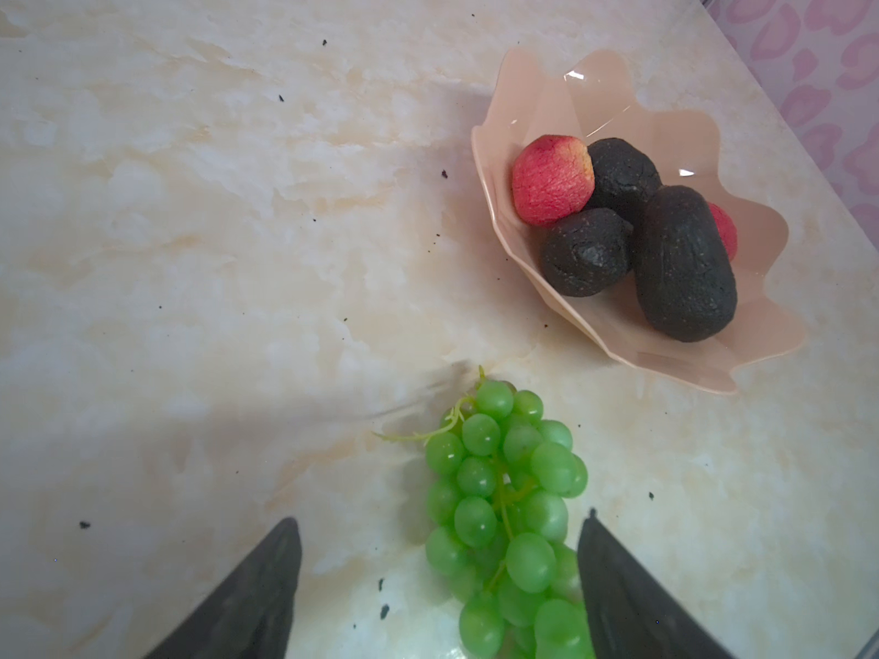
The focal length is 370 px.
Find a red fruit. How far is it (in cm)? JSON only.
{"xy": [554, 166], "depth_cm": 23.0}
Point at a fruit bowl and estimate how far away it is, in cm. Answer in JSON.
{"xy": [583, 104], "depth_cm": 29.6}
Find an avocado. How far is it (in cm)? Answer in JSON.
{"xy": [686, 280], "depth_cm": 21.4}
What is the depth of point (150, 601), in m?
0.146
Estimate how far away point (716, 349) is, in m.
0.240
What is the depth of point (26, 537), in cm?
14.1
